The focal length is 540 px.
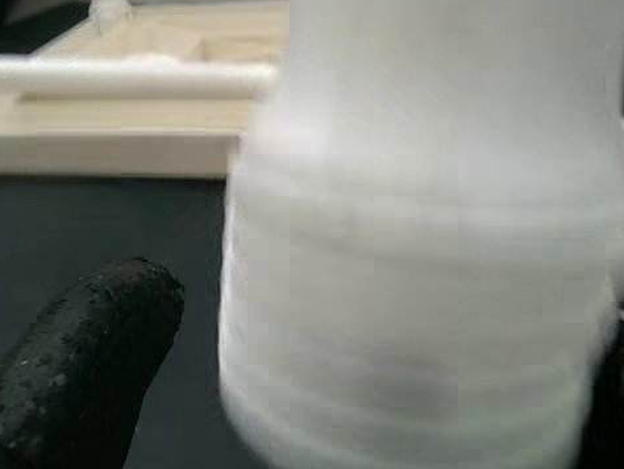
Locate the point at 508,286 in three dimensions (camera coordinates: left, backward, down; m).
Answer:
(-0.022, -0.062, 0.006)

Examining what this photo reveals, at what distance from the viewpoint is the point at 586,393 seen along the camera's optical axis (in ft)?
0.232

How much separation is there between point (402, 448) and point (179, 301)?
49 mm

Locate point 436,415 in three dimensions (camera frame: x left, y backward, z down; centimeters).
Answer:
(-1.5, -6.5, 2.1)

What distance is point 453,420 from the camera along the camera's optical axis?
0.065 m

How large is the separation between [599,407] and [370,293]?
0.035 metres

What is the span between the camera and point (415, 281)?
2.43 inches

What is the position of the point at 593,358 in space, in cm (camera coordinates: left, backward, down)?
(-3.6, -7.1, 1.6)

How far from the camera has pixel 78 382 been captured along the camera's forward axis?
0.208 ft

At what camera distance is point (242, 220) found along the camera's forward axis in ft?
0.218

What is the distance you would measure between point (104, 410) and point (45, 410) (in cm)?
1.1

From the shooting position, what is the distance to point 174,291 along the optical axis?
3.71 inches

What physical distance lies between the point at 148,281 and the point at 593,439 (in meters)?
0.067

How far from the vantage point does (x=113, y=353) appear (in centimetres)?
7.2

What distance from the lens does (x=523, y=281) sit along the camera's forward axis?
0.204 ft

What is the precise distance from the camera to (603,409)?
0.071 m

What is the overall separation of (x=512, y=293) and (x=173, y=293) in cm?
5.6
